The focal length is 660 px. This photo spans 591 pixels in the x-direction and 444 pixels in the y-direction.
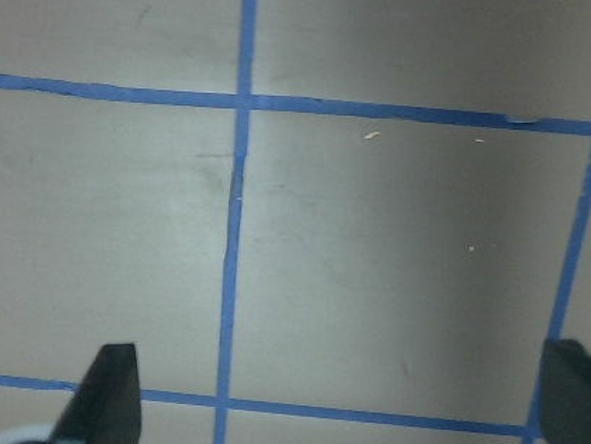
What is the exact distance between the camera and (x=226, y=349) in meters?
0.50

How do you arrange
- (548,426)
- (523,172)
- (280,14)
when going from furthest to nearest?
(523,172)
(280,14)
(548,426)

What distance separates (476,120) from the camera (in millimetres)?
442

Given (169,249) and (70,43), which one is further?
(169,249)

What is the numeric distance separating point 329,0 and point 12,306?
0.32 m

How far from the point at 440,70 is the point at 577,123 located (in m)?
0.10

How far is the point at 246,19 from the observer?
427 mm

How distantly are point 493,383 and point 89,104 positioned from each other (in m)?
0.35

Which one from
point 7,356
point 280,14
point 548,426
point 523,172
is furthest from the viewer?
point 7,356

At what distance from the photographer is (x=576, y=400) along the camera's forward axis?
12.6 cm

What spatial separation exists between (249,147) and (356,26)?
0.11 metres

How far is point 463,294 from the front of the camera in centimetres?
48.2

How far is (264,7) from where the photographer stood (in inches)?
16.70

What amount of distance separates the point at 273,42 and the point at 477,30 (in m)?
0.13

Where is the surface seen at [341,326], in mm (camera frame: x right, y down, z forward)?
(34, 77, 492)

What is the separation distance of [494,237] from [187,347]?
0.782ft

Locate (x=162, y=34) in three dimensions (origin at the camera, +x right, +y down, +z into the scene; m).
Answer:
(-0.088, -0.123, 0.431)

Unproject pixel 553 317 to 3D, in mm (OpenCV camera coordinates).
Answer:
(186, 69, 485)

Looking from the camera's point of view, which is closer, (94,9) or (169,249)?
(94,9)

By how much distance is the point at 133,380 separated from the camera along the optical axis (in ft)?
0.44

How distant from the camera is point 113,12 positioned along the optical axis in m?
0.43

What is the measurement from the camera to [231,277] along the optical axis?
483mm
